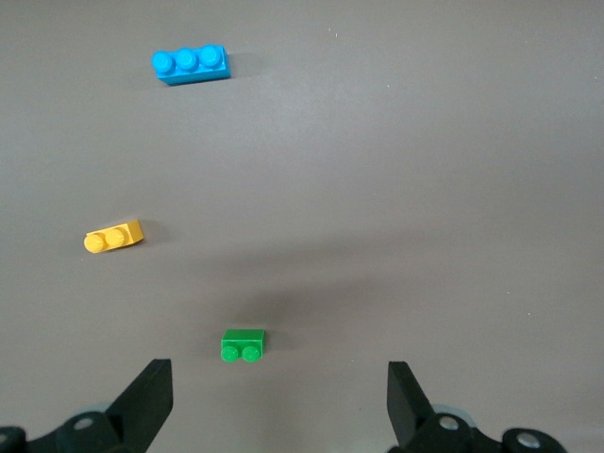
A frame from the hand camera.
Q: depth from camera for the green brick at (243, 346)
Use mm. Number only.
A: 555
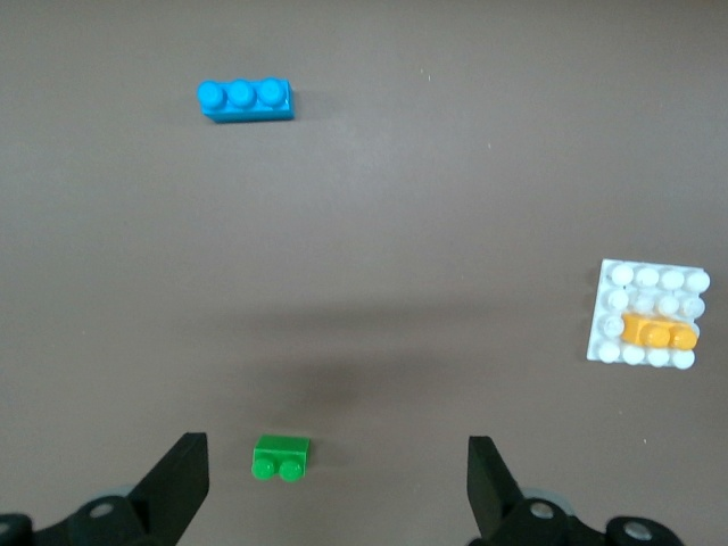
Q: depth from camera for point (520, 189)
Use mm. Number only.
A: 526
